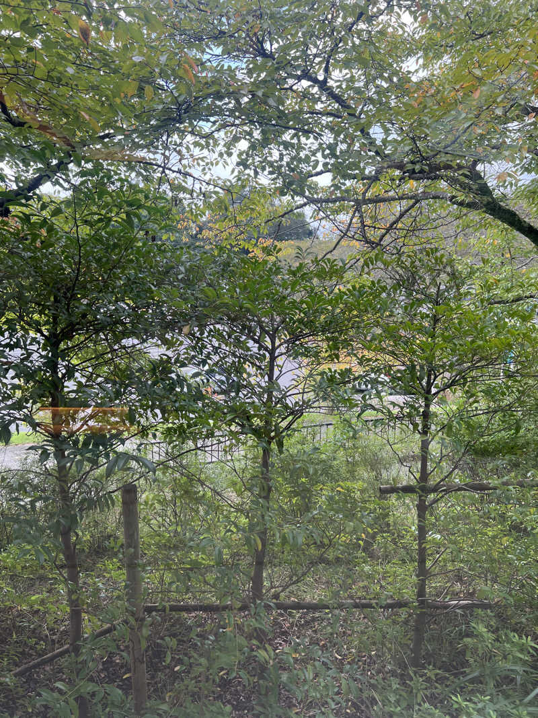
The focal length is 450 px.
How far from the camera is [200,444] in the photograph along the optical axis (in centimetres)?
138

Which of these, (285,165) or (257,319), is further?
(285,165)

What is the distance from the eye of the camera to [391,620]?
4.83 ft

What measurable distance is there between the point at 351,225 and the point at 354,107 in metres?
0.58

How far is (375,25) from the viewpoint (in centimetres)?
258

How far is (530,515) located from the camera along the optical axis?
1531mm

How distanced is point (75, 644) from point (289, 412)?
907 millimetres

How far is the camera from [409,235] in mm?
2605

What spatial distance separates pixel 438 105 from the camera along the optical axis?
200 centimetres

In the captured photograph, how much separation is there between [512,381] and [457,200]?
5.16 feet

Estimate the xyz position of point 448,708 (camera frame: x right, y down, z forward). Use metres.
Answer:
(0.51, 1.00, 1.29)

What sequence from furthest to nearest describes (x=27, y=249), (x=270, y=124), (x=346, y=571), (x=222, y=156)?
(x=222, y=156), (x=270, y=124), (x=346, y=571), (x=27, y=249)

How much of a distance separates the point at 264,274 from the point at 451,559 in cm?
115

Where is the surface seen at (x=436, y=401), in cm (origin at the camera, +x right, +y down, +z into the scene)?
(57, 14, 154)

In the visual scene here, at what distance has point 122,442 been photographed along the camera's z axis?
47.3 inches

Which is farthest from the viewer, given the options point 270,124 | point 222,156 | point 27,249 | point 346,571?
point 222,156

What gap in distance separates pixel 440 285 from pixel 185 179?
1.30 m

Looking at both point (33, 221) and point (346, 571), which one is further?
point (346, 571)

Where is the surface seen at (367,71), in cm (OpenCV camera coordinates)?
(53, -154, 243)

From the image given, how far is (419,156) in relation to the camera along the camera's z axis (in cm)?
215

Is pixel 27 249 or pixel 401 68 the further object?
pixel 401 68

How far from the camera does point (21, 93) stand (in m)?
1.37

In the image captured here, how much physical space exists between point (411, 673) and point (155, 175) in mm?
2157
